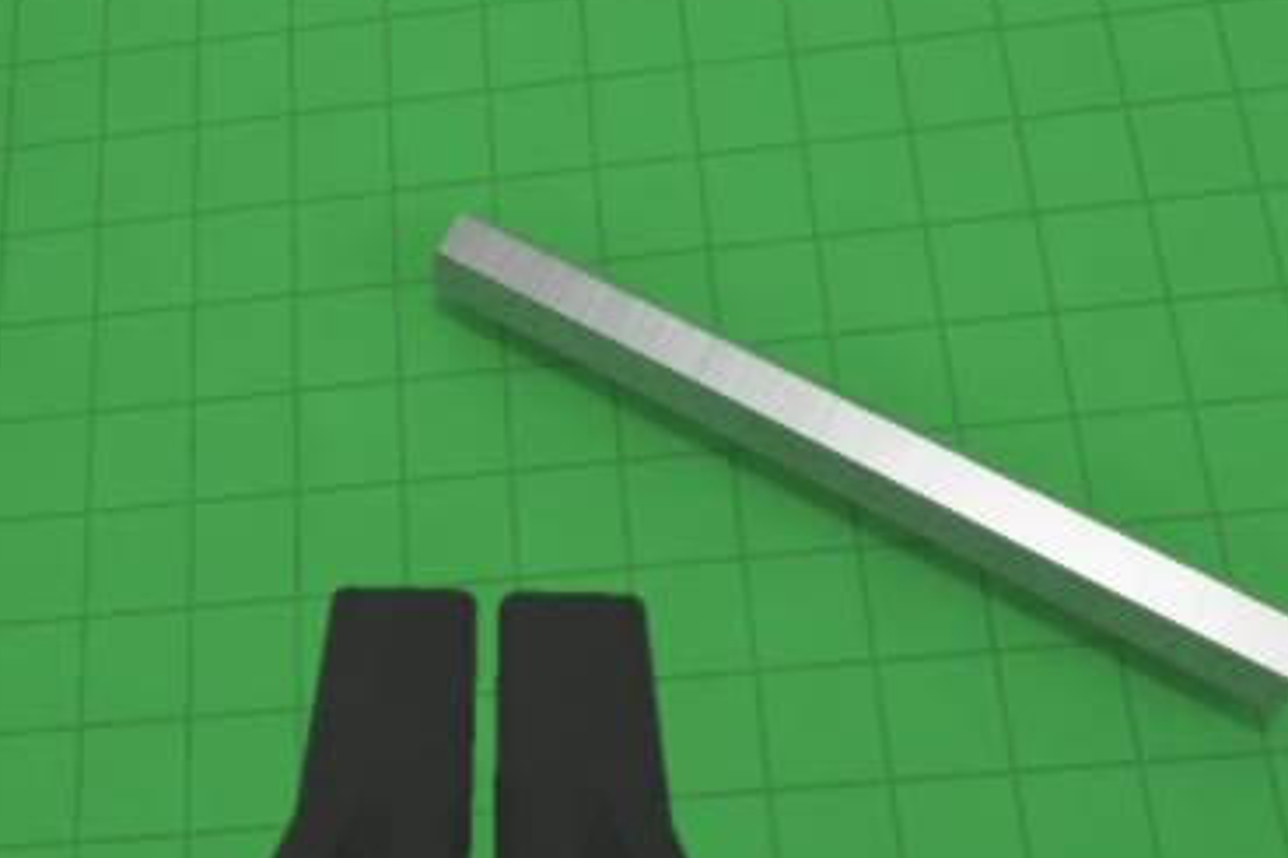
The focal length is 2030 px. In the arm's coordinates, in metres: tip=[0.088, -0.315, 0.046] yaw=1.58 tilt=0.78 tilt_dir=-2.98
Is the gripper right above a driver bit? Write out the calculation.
Driver bit: pixel (883, 464)
Going straight down, the gripper lands at: (586, 813)
Offset right in the picture ≈ 0.024 m
Offset up in the picture ≈ 0.026 m
Picture right, in the arm's axes = (cos(yaw), sin(yaw)) = (cos(1.58), sin(1.58)) = (-0.009, 1.000)
Picture up, in the arm's axes = (-sin(yaw), cos(yaw)) = (-1.000, -0.009)
Move = offset right × picture right + offset up × picture up = 0.024 × (-0.009, 1.000) + 0.026 × (-1.000, -0.009) = (-0.026, 0.024) m
Target = tip + move = (0.088, -0.315) + (-0.026, 0.024) = (0.062, -0.291) m
Length of the move = √((-0.026)² + 0.024²) = 0.035 m
Lined up (within 0.02 m)? 0.035 ≥ 0.02, so no
